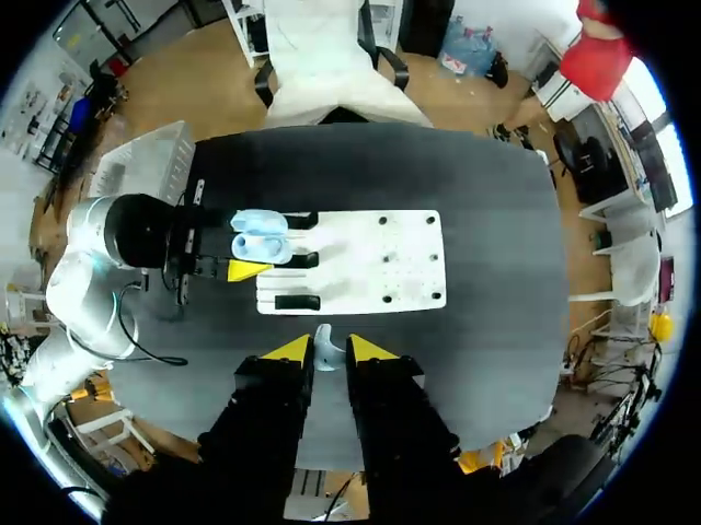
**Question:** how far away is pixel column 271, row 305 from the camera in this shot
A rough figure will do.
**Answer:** Somewhere near 0.34 m.

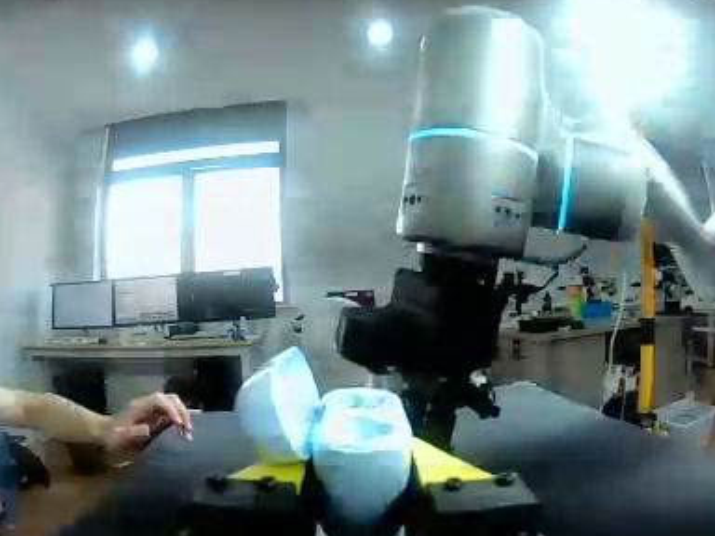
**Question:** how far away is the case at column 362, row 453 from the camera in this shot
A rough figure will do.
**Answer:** Somewhere near 0.09 m.

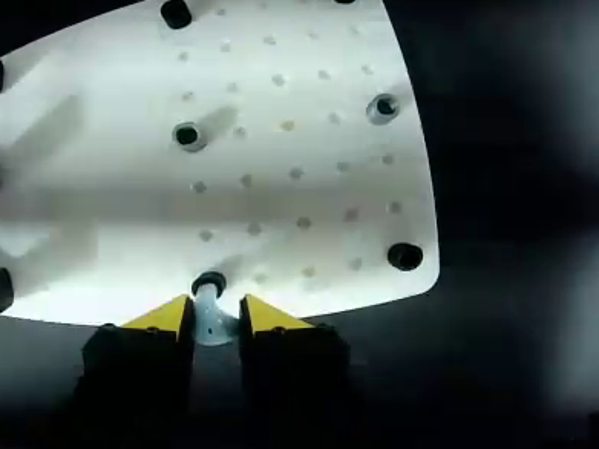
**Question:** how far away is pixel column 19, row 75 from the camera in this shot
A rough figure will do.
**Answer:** Somewhere near 0.11 m.

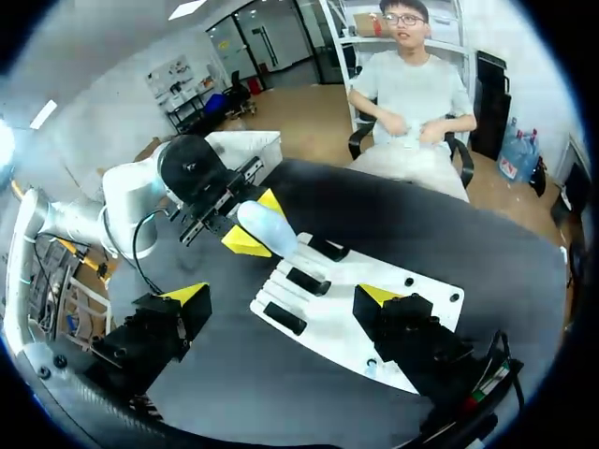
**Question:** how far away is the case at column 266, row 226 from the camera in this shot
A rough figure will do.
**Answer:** Somewhere near 0.14 m.

